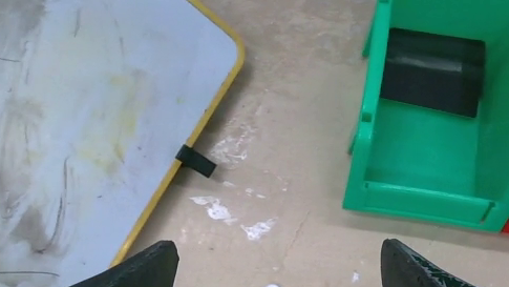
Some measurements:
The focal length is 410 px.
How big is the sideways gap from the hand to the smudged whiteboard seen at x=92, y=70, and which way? 136 millimeters left.
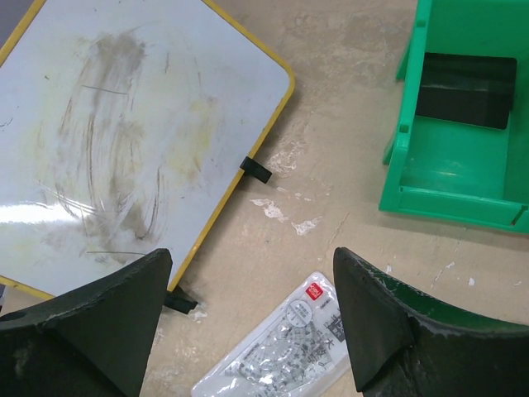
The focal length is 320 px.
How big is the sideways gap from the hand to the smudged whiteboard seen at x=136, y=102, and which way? 105 millimeters left.
